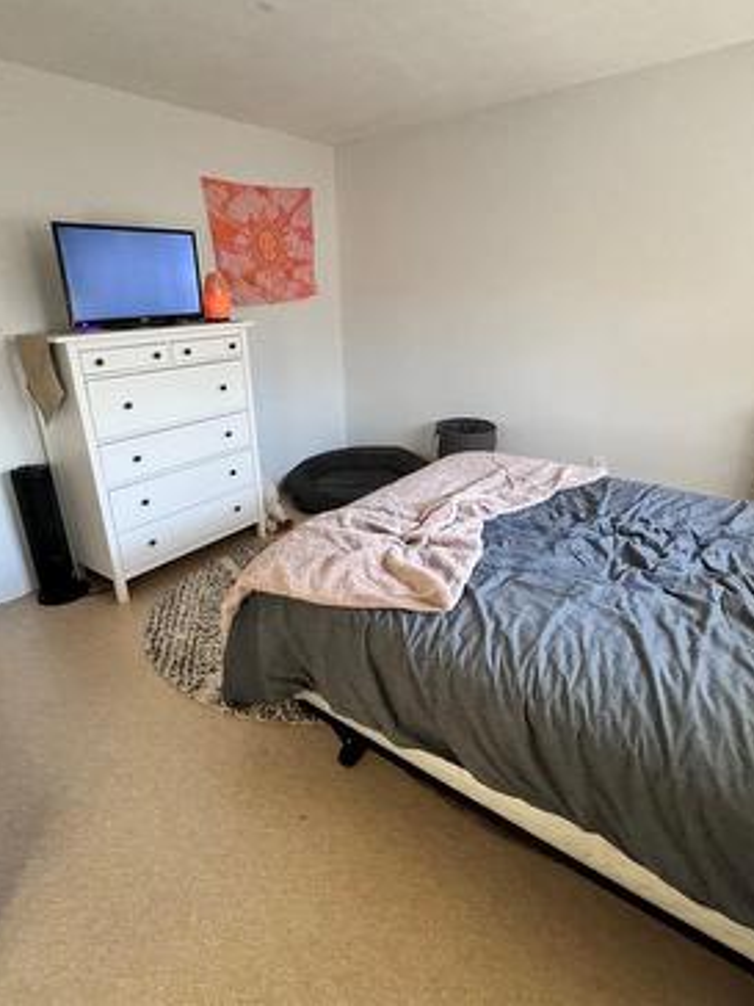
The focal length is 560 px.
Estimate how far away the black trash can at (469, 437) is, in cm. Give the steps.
Endpoints: (435, 439), (497, 430)
Physical span ≈ 38.3 cm
Apparent span = √((497 - 435)² + (439 - 430)²) = 63 px
Distance from the camera = focal length · physical span / apparent span = 560 · 38.3 / 63 = 340.4 cm
